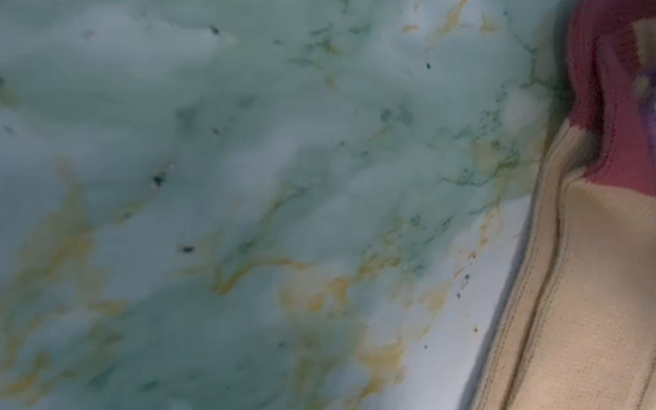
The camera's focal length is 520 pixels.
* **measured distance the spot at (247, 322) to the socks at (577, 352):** 0.088 metres
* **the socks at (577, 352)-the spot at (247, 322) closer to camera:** the spot at (247, 322)
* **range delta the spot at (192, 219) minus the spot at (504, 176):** -0.025 metres
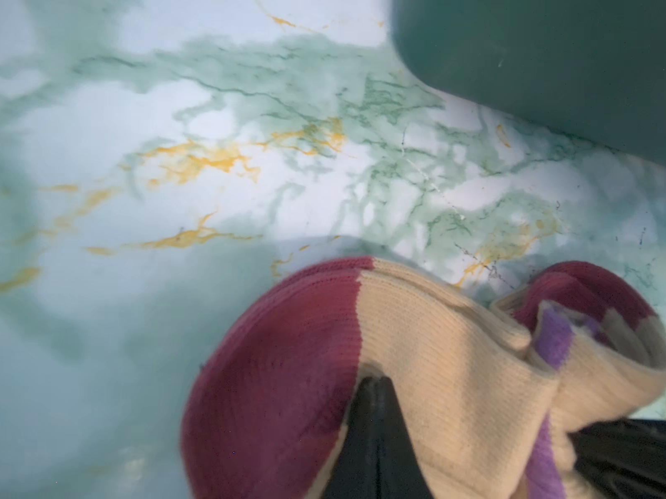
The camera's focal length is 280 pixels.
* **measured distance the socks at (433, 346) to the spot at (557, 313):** 0.046 metres
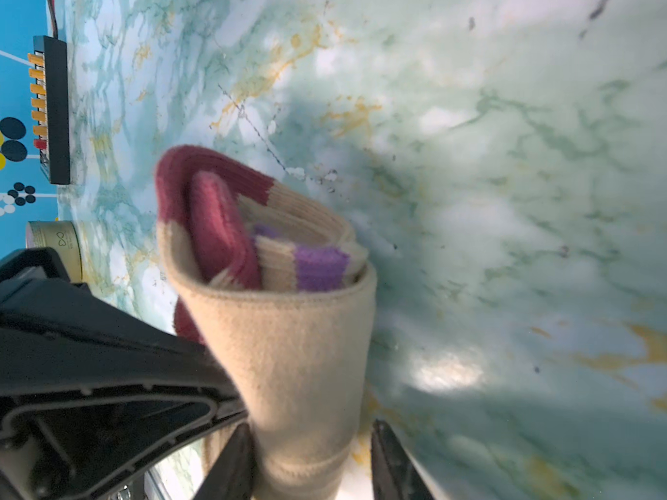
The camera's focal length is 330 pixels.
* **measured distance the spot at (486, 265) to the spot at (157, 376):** 0.095 metres
